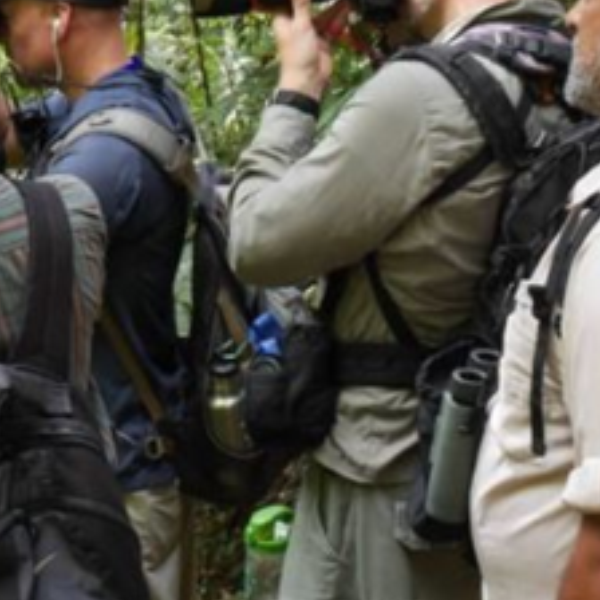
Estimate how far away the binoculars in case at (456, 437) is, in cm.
245.5
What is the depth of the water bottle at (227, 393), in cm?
312.5
